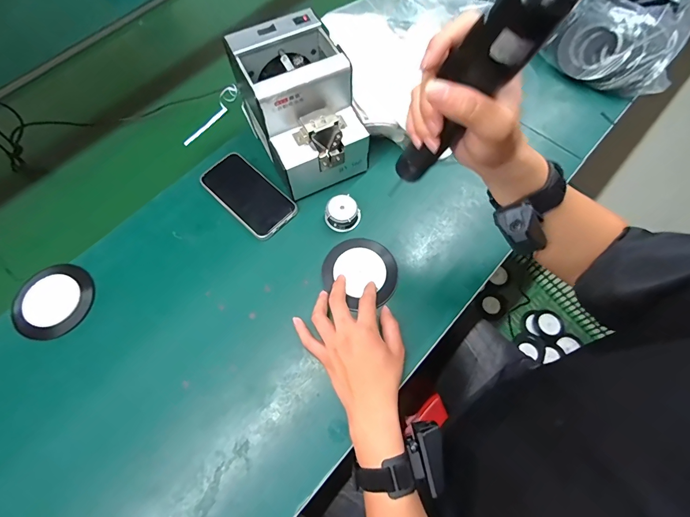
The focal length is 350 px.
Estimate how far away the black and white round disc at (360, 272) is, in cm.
47.3
